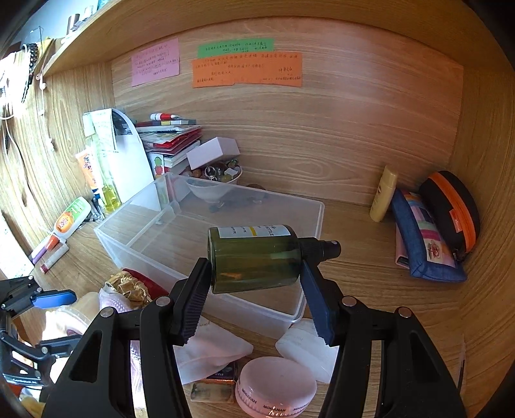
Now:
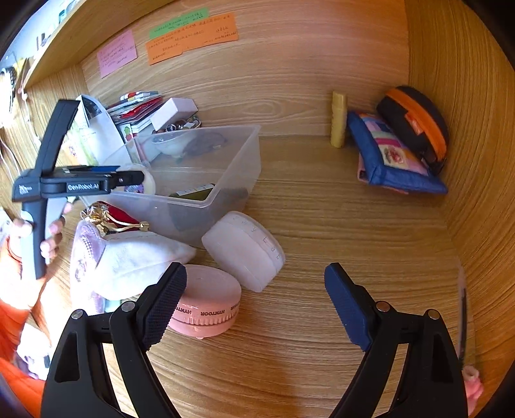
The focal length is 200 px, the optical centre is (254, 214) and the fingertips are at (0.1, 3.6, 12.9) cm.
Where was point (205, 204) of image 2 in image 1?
[293, 318]
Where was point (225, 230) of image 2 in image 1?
[306, 340]
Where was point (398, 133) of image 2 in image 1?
[439, 225]
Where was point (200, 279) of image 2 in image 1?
[282, 377]
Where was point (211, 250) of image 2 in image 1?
[285, 353]
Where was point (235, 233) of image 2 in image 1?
[318, 345]
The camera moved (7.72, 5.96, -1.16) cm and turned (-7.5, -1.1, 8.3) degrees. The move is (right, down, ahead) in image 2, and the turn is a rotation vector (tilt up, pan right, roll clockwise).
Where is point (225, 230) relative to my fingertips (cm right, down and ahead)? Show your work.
In image 1: (306, 340)
Lens distortion: too large to triangulate
Depth by eye ≈ 14.1 cm
Right of the camera = (x - centre x) * depth / focal length = (225 - 254) * 14.1 / 200 = -2.0 cm
Down from the camera = (y - centre y) * depth / focal length = (230 - 214) * 14.1 / 200 = 1.1 cm
Offset = (right, down, depth) - fingertips = (-2.0, 1.1, 14.1) - (0.1, 3.6, 12.9) = (-2.1, -2.5, 1.2) cm
Would closing now pinch that exact spot? no
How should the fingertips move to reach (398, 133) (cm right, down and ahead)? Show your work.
In image 1: (439, 225)
Lens distortion: too large to triangulate
Depth by eye ≈ 19.7 cm
Right of the camera ≈ 19.2 cm
Down from the camera ≈ -10.7 cm
Offset = (right, down, depth) - fingertips = (19.2, -10.7, 19.7) - (0.1, 3.6, 12.9) = (19.1, -14.3, 6.8) cm
Would closing now pinch that exact spot? no
